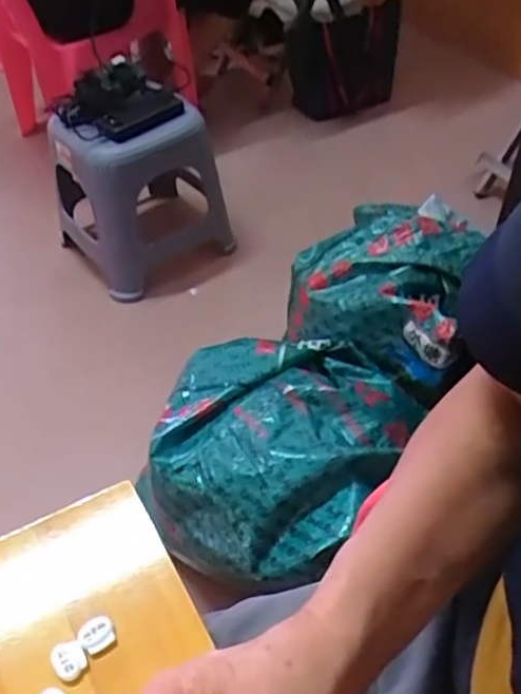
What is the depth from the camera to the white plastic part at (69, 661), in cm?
40.0
